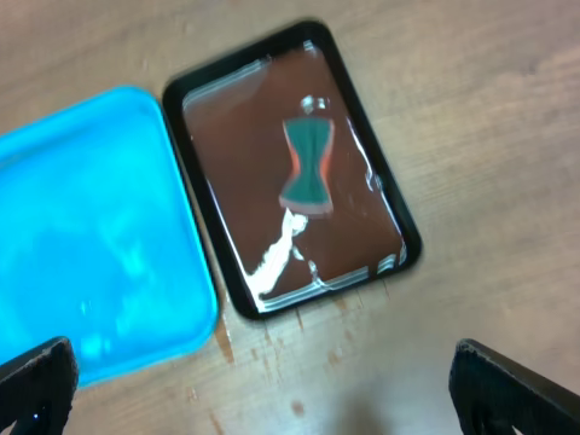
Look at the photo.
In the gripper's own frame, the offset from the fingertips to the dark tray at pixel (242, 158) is 2.3 cm to the left, 5.0 cm down and 34.5 cm forward.
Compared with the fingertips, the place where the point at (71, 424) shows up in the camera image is lower.
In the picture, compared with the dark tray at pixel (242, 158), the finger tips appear lower.
